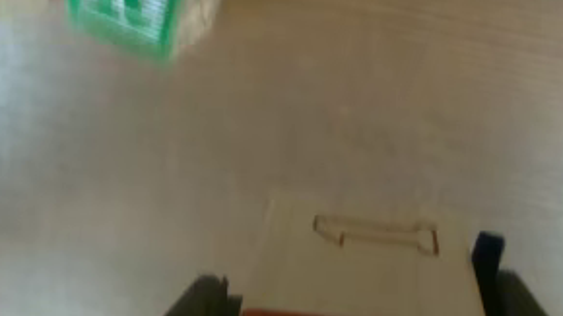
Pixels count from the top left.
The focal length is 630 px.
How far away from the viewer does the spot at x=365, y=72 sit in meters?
about 0.182 m
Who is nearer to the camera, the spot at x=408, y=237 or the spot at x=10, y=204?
the spot at x=408, y=237
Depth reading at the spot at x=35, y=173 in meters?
about 0.235 m
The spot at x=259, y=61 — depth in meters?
about 0.189 m
